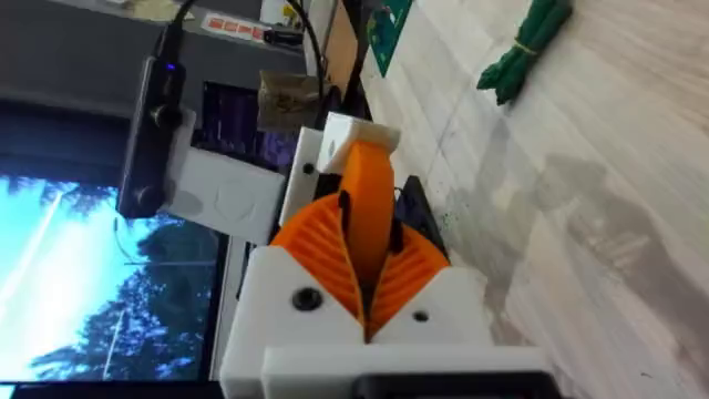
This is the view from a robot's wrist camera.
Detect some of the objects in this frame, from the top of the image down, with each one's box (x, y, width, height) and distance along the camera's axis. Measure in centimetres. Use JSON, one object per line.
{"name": "green cable bundle", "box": [476, 0, 97, 105], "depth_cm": 31.8}
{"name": "green circuit board", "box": [367, 0, 46, 76], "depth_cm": 73.2}
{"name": "white plastic block", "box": [317, 113, 83, 61], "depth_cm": 17.9}
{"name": "white plastic block", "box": [279, 127, 44, 99], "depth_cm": 28.5}

